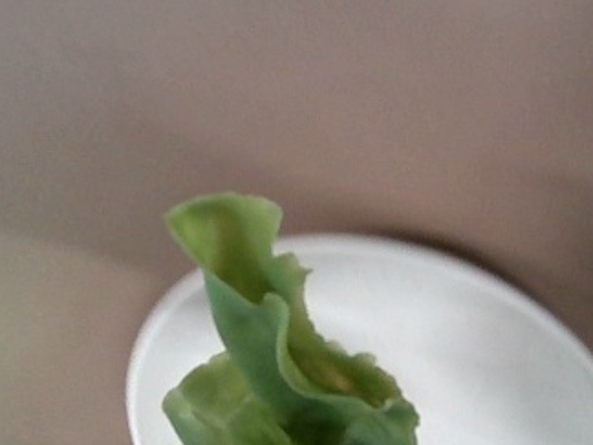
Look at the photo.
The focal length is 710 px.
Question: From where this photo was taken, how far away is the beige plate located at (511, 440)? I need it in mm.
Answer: 257

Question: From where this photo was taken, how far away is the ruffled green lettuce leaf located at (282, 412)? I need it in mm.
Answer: 125

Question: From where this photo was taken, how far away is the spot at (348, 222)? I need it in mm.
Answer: 246

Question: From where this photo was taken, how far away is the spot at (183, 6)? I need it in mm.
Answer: 229

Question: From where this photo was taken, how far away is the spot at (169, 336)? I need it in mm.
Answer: 279

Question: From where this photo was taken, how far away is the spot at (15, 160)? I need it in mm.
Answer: 281

